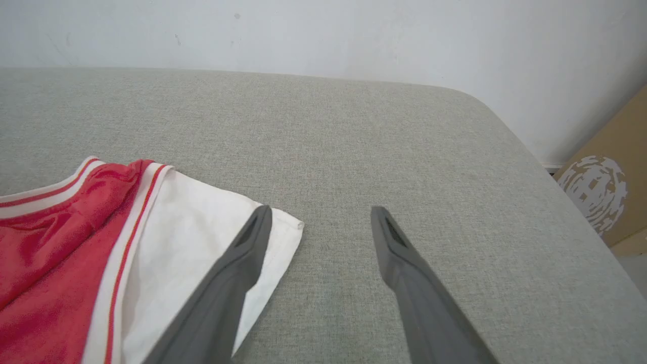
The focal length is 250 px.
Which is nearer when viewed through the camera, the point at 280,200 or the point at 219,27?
the point at 280,200

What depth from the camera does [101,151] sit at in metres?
0.223

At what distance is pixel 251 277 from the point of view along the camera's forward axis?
0.080 m

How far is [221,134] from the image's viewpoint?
25.7cm

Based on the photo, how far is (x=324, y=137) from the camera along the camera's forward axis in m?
0.273

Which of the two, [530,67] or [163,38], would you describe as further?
[530,67]

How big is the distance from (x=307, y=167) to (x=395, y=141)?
112 millimetres

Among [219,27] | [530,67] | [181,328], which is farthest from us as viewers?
[530,67]

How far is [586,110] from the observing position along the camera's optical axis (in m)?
0.611

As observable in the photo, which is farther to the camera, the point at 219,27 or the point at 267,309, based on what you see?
the point at 219,27

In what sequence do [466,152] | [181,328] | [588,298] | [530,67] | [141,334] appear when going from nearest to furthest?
[181,328], [141,334], [588,298], [466,152], [530,67]

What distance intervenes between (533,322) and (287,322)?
0.173 meters

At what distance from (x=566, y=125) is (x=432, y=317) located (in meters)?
0.876

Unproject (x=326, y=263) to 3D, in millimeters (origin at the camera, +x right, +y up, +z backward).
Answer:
(4, -58, -180)

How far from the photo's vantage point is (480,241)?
20.6 centimetres

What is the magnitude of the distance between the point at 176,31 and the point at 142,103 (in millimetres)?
288

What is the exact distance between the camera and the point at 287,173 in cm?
22.9

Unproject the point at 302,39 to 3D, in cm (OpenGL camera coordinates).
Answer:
(-3.8, 28.2, -49.2)

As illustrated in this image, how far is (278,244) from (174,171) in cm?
11.4

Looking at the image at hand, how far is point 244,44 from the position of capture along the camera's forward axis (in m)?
0.499

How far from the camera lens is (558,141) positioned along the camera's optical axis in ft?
2.237

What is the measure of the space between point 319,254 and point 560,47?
689mm

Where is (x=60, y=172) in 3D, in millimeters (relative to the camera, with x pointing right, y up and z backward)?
(-221, 8, -203)
